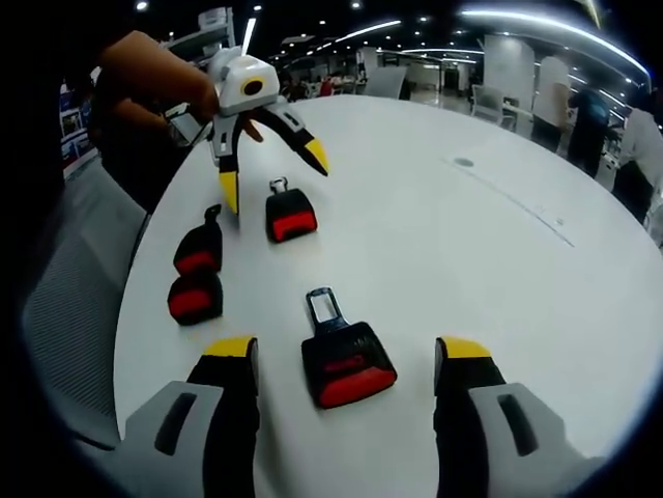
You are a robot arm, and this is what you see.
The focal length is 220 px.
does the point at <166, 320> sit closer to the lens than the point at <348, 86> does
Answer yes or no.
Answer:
yes
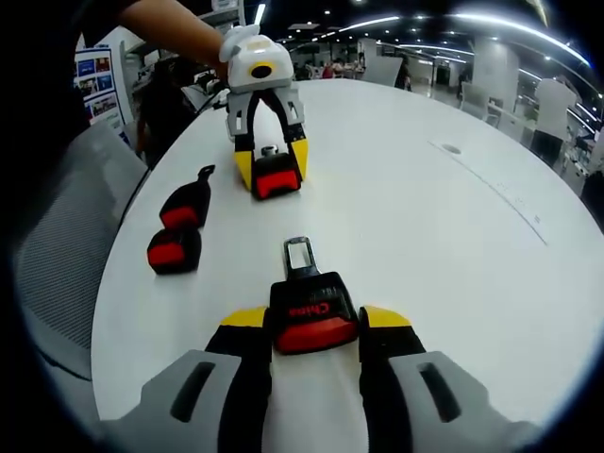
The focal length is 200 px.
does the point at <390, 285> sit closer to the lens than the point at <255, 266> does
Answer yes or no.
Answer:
yes
